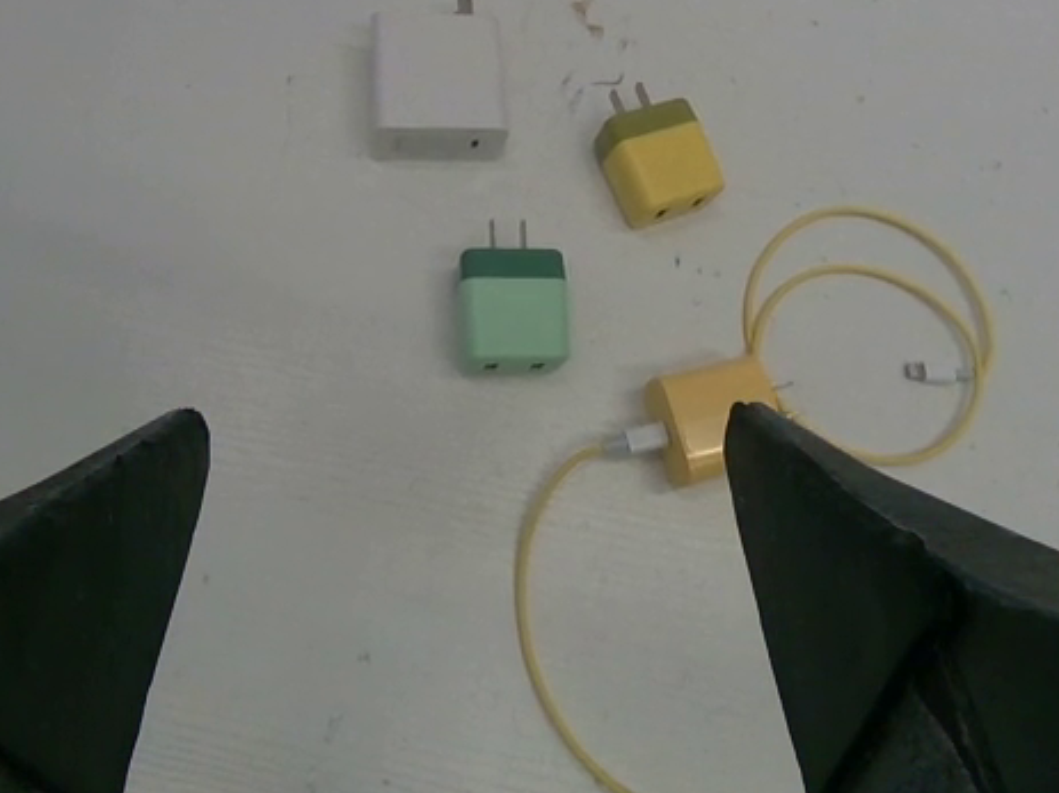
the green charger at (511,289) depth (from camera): 33.8 cm.
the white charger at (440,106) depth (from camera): 36.0 cm.
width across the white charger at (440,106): 5.2 cm.
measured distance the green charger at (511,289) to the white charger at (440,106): 8.2 cm.
